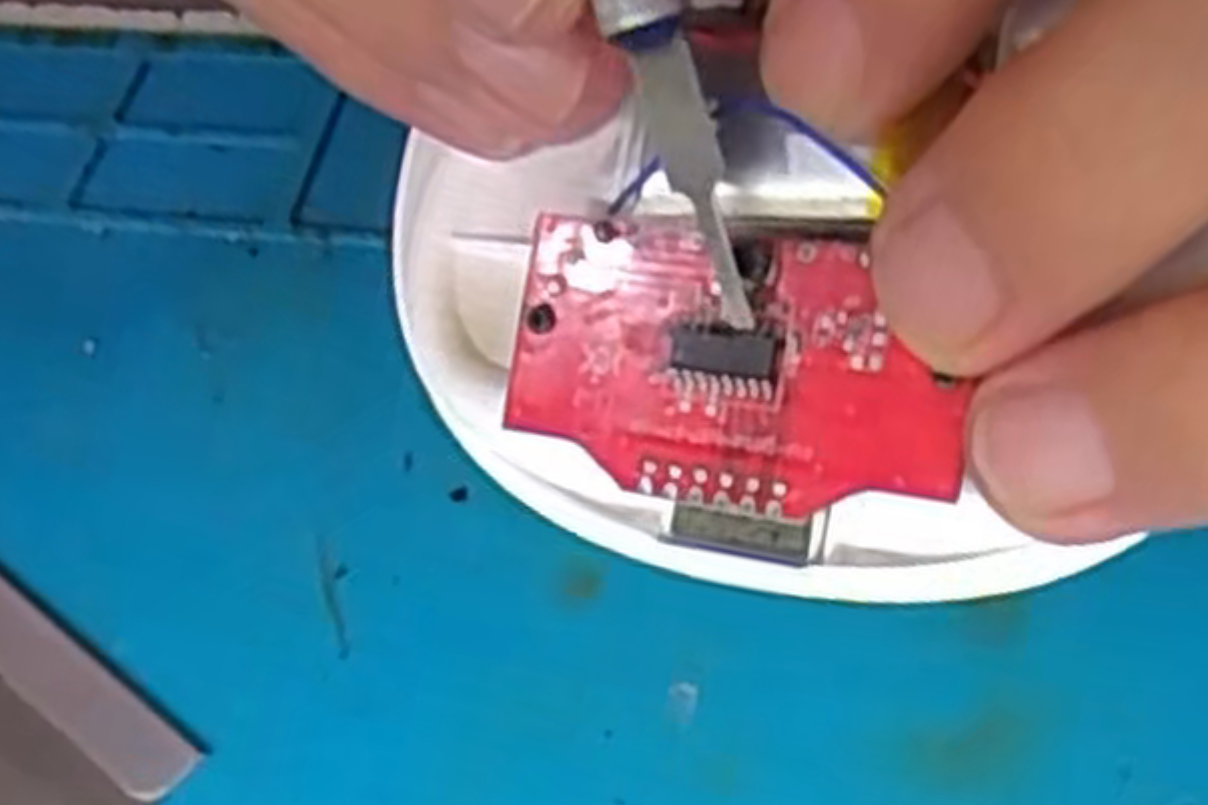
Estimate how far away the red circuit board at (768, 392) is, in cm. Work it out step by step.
Edge pixels: (513, 346), (972, 395)
True size: about 4.0 cm
Size in pixels = sqrt((972 - 513)^2 + (395 - 346)^2) = 462 px
Focal length: about 1560 px
Depth = focal length * true size / size in pixels = 1560 * 4.0 / 462 = 13.5 cm
